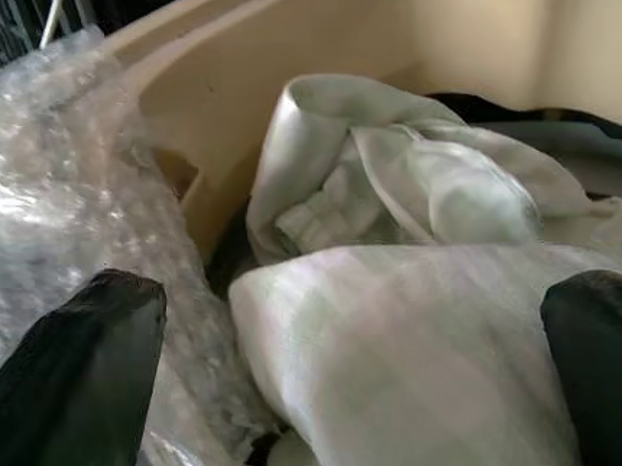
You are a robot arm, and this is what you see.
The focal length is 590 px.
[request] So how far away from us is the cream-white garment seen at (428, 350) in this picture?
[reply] 99 mm from the camera.
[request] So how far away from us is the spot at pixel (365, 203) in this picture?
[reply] 242 mm from the camera.
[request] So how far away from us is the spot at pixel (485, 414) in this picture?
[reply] 88 mm from the camera.
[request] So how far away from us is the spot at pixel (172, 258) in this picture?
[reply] 164 mm from the camera.
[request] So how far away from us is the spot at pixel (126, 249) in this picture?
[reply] 154 mm from the camera.
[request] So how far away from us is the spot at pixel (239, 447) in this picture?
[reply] 120 mm from the camera.
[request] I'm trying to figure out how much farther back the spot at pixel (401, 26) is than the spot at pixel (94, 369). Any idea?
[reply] Something like 255 mm.
